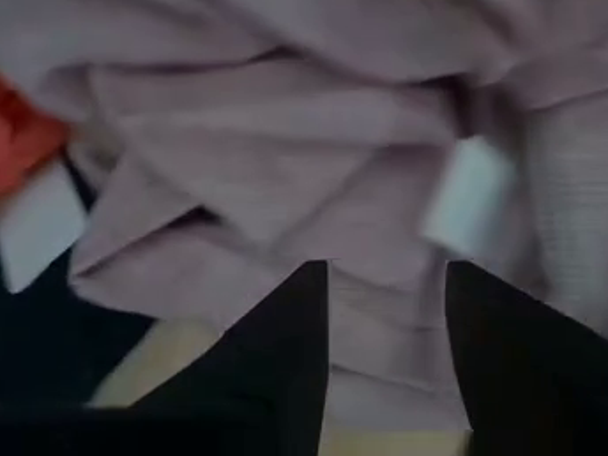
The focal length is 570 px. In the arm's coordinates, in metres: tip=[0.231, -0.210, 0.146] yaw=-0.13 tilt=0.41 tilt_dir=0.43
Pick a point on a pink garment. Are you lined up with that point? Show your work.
Pink garment: pixel (223, 11)
Spot straight below the gripper: (291, 220)
Gap right in the picture ≈ -0.017 m
Gap up in the picture ≈ 0.063 m
Picture right, in the arm's axes = (cos(yaw), sin(yaw)) = (cos(-0.13), sin(-0.13)) = (0.992, -0.130)
Picture up, in the arm's axes = (-sin(yaw), cos(yaw)) = (0.130, 0.992)
Move = gap right * picture right + gap up * picture up = -0.017 * (0.992, -0.130) + 0.063 * (0.130, 0.992) = (-0.009, 0.065) m
New position = tip + move = (0.231, -0.210) + (-0.009, 0.065) = (0.222, -0.145) m
Length of the move = sqrt((-0.009)^2 + 0.065^2) = 0.066 m
Lined up (within 0.02 m)? 0.066 >= 0.02, so no
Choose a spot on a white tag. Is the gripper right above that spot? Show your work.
White tag: pixel (39, 223)
Spot straight below the gripper: (291, 220)
Gap right in the picture ≈ -0.077 m
Gap up in the picture ≈ -0.004 m
Picture right, in the arm's axes = (cos(yaw), sin(yaw)) = (cos(-0.13), sin(-0.13)) = (0.992, -0.130)
Picture up, in the arm's axes = (-sin(yaw), cos(yaw)) = (0.130, 0.992)
Move = gap right * picture right + gap up * picture up = -0.077 * (0.992, -0.130) + (-0.004) * (0.130, 0.992) = (-0.077, 0.006) m
New position = tip + move = (0.231, -0.210) + (-0.077, 0.006) = (0.154, -0.204) m
Length of the move = sqrt((-0.077)^2 + 0.006^2) = 0.077 m
Lined up (within 0.02 m)? 0.077 >= 0.02, so no
